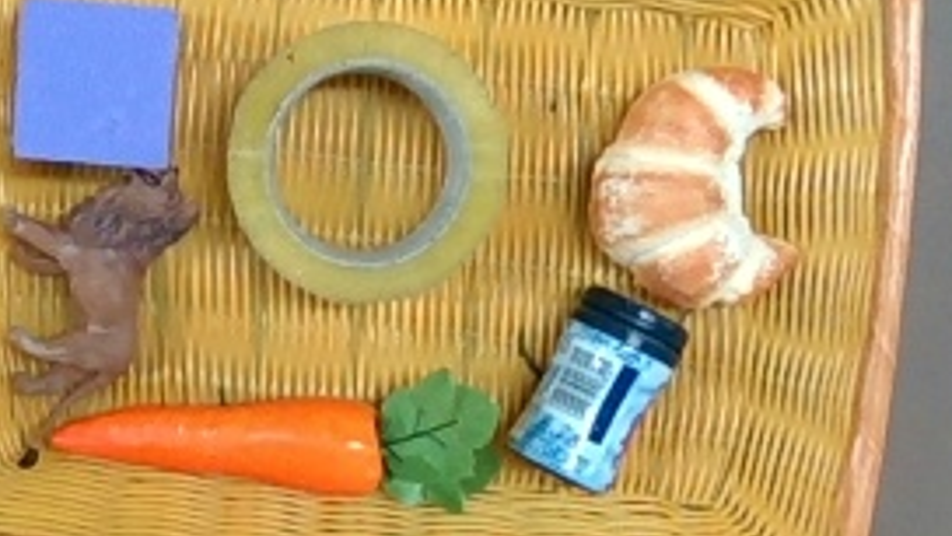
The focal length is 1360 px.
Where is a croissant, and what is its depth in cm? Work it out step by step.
Position in the image: (670, 222)
Edges: (682, 73), (697, 308)
Size in the image = √((697 − 682)² + (308 − 73)²) = 235 px
Physical size ≈ 9.5 cm
Depth = focal length × physical size ÷ size in the image = 1360 × 9.5 ÷ 235 = 55.0 cm
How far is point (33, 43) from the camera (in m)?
0.505
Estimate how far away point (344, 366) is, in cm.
59.4
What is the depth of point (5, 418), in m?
0.577
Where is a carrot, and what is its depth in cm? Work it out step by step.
Position in the image: (313, 443)
Edges: (99, 416), (380, 451)
Size in the image = √((380 − 99)² + (451 − 416)²) = 283 px
Physical size ≈ 12.0 cm
Depth = focal length × physical size ÷ size in the image = 1360 × 12.0 ÷ 283 = 57.7 cm
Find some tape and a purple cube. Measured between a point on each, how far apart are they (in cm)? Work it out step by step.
Tape: pixel (411, 57), depth ≈ 54.9 cm
Purple cube: pixel (92, 92), depth ≈ 51.0 cm
Offset across the image ≈ 12.6 cm
Depth offset = 54.9 − 51.0 = 3.9 cm
Straight-line distance = √(offset across the image² + depth offset²) = √(12.6² + 3.9²) = 13.2 cm
